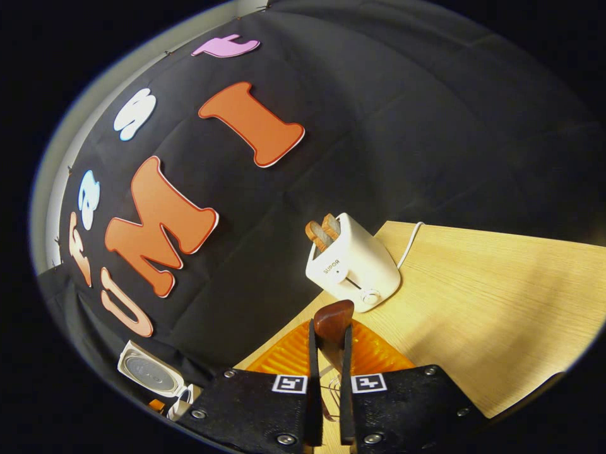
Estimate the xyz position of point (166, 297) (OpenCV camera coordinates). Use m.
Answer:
(-0.435, 0.241, 0.491)

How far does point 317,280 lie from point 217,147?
0.43 metres

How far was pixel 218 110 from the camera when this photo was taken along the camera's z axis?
43.1 cm

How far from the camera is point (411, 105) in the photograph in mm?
394

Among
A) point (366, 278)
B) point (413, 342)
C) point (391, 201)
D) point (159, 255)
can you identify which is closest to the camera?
point (413, 342)

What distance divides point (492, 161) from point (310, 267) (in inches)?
23.17

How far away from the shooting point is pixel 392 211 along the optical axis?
1.894 feet

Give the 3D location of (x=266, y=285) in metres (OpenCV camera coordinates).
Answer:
(-0.109, 0.188, 0.551)

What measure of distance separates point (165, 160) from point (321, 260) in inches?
19.83

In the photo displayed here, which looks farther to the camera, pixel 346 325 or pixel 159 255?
pixel 159 255

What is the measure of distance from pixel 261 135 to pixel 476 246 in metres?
0.55

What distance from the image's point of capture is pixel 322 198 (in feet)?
1.74

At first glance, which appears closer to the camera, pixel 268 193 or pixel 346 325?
pixel 346 325

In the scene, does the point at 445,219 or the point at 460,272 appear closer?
the point at 460,272

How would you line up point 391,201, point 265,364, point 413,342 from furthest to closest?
point 391,201 → point 413,342 → point 265,364

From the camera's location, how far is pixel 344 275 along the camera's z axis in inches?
12.98

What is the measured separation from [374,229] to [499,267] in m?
0.41

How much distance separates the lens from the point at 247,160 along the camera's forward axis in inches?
18.58

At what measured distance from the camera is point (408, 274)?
358mm

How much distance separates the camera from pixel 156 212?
445mm

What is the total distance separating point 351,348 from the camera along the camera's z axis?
0.302 ft

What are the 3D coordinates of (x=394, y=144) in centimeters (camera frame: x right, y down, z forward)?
(24.6, -26.2, 47.4)

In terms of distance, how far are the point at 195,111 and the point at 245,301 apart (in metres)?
0.64
